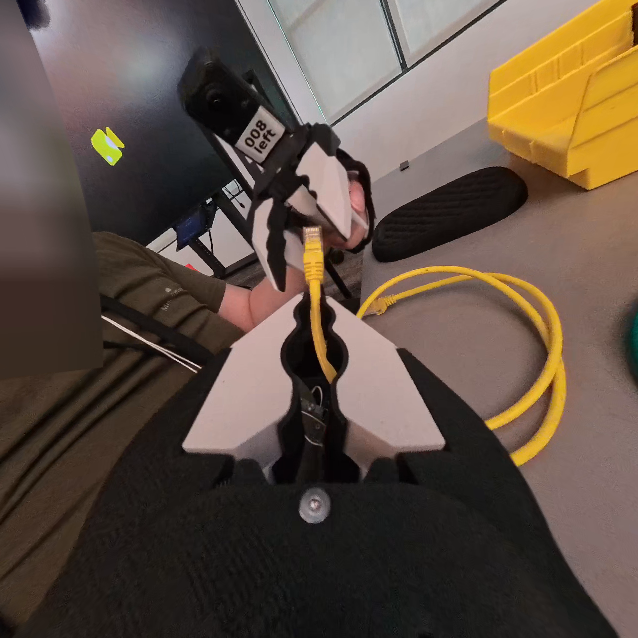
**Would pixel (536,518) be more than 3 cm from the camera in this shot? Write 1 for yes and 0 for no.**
1

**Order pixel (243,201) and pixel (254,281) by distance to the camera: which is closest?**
pixel (243,201)

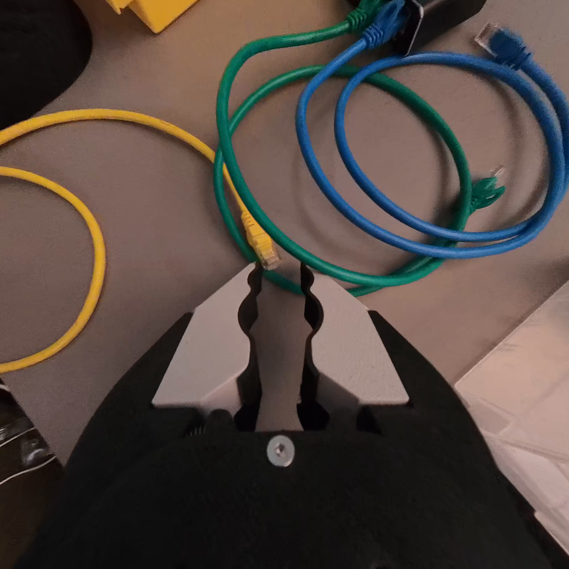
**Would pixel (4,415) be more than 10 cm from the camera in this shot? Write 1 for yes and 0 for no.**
1

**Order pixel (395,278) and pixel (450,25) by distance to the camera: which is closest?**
pixel (395,278)

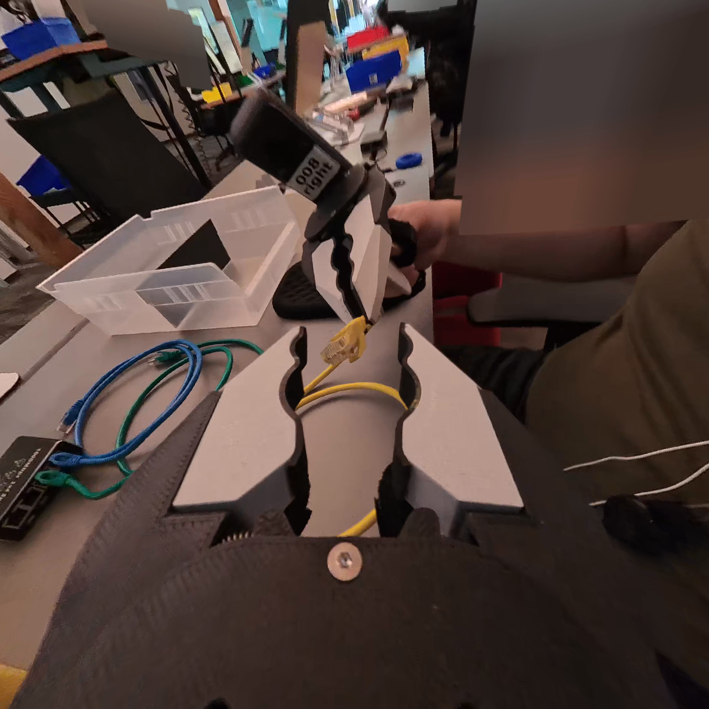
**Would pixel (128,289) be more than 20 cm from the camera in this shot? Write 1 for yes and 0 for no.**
1

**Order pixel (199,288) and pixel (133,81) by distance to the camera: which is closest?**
pixel (199,288)

